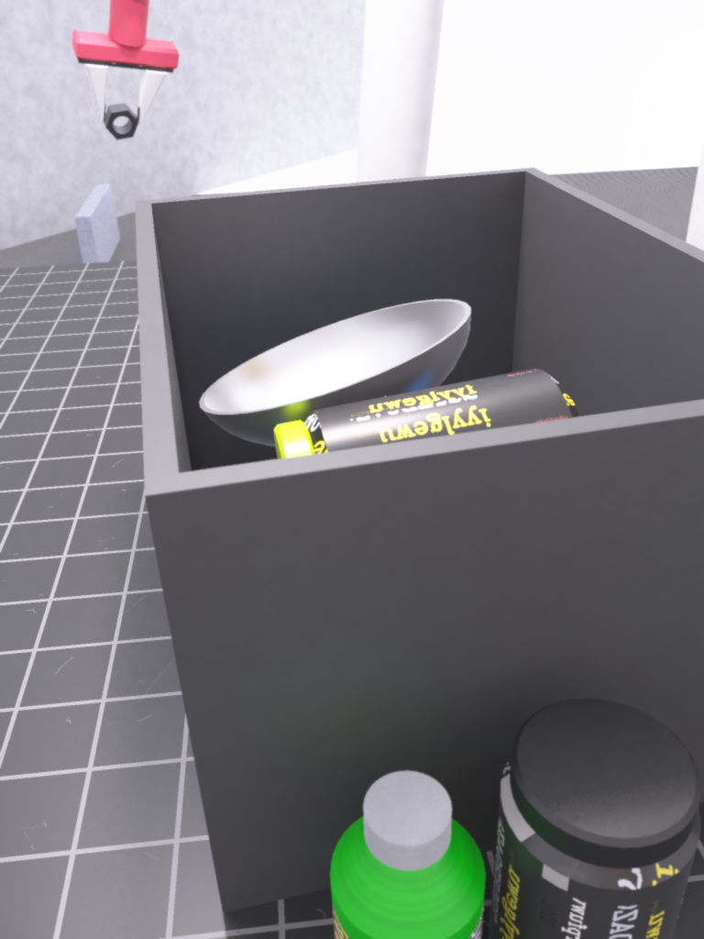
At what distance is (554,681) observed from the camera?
353mm

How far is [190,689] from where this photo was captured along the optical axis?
0.311 m

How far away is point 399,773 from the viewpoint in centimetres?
30.3

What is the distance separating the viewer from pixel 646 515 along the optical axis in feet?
1.045

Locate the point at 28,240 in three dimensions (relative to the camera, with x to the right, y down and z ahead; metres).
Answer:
(-1.512, -1.070, 4.006)

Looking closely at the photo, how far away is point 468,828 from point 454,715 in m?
0.075

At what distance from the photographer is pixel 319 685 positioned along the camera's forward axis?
1.065 ft

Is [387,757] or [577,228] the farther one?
[577,228]

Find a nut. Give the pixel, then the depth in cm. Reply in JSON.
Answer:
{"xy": [125, 129], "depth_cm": 116.2}

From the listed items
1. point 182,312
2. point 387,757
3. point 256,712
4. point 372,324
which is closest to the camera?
point 256,712

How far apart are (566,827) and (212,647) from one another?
5.26 inches

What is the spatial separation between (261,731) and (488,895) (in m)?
0.142

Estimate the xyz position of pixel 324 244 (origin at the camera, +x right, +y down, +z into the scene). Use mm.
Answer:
(-20, -168, 638)

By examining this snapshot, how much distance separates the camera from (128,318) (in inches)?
40.42

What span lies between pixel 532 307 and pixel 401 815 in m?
0.468

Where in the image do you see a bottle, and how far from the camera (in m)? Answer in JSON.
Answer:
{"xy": [407, 867], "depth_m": 0.284}

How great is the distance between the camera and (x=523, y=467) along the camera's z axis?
0.295m

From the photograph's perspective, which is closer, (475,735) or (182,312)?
(475,735)

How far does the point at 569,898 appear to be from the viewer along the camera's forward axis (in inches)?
11.41
